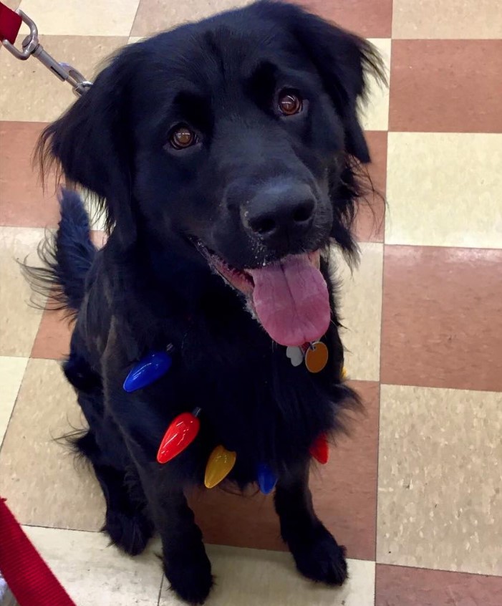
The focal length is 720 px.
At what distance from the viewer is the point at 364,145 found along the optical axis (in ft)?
3.90

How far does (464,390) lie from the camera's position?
1.70 meters

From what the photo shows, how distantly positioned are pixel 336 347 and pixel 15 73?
1.69m

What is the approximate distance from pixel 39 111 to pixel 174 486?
4.84ft

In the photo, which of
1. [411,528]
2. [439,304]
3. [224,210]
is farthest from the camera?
[439,304]

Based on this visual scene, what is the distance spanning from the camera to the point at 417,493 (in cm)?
158

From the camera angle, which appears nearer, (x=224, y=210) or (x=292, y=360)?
(x=224, y=210)

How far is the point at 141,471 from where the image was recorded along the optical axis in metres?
1.31

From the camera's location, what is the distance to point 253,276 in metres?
1.05

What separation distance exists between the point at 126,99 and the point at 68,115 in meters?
0.11

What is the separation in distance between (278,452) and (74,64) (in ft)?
5.49

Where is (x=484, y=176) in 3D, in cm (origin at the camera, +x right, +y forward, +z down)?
(66, 201, -36)

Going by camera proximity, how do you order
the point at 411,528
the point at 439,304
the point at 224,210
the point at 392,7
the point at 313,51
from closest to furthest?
1. the point at 224,210
2. the point at 313,51
3. the point at 411,528
4. the point at 439,304
5. the point at 392,7

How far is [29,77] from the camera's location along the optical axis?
2375mm

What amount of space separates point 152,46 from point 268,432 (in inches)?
25.5

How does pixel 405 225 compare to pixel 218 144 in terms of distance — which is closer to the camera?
pixel 218 144

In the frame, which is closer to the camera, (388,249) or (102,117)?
(102,117)

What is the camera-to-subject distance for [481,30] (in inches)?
90.7

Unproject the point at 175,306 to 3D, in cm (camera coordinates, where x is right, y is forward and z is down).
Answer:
(-12, 112, 1)

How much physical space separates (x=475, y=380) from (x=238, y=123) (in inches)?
39.0

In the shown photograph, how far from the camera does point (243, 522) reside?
1.58m

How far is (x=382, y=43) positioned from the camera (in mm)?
2301

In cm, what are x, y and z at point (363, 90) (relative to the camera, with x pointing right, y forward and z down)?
(19, 122, -36)
